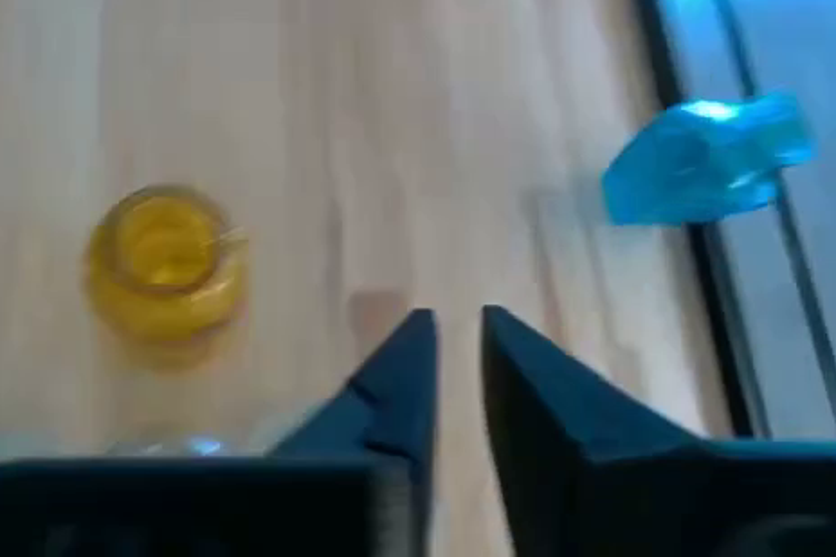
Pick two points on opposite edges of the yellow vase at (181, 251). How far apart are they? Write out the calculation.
Real size ≈ 5.0 cm
Edge pixels: (115, 327), (219, 209)
Size in the image = sqrt((219 - 115)^2 + (327 - 209)^2) = 157 px
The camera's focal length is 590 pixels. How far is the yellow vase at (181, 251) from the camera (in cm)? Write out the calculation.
Distance from the camera = focal length * real size / size in the image = 590 * 5.0 / 157 = 18.8 cm
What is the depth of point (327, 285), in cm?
35.2
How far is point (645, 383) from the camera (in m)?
0.412
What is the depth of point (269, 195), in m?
0.308
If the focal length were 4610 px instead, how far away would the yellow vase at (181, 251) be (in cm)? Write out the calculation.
Distance from the camera = focal length * real size / size in the image = 4610 * 5.0 / 157 = 146.8 cm
